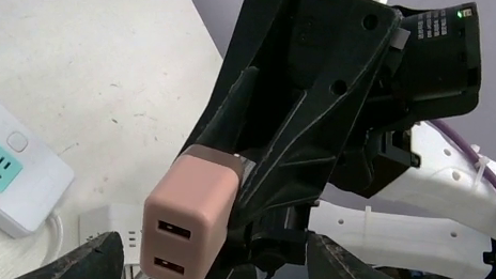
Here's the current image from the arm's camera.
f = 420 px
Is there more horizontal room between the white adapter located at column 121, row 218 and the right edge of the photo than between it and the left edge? yes
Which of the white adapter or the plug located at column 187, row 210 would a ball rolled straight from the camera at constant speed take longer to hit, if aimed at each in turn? the white adapter
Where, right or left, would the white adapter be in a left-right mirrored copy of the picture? right
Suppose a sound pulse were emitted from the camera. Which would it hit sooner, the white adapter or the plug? the plug
